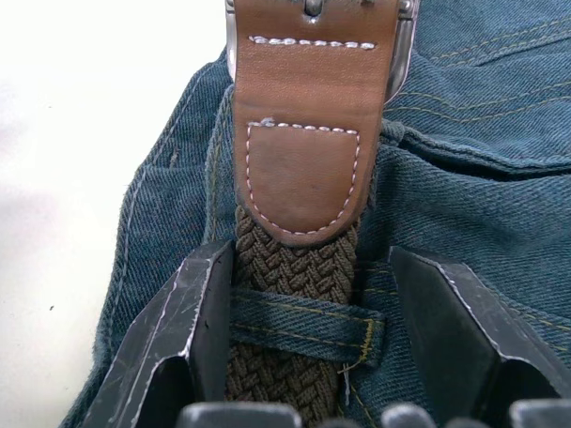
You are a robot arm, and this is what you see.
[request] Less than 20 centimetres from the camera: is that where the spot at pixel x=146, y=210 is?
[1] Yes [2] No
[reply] [1] Yes
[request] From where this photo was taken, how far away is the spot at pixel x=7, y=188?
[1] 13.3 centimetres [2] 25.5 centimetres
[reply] [1] 13.3 centimetres
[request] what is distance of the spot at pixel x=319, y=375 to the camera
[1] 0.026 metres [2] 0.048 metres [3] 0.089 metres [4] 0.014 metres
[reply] [3] 0.089 metres
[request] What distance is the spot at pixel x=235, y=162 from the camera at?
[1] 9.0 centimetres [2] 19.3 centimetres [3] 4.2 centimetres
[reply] [1] 9.0 centimetres
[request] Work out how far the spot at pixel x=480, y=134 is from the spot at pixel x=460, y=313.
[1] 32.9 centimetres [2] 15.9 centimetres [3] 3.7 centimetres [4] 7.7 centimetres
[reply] [4] 7.7 centimetres
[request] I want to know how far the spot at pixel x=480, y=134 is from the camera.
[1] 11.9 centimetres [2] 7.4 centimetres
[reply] [1] 11.9 centimetres
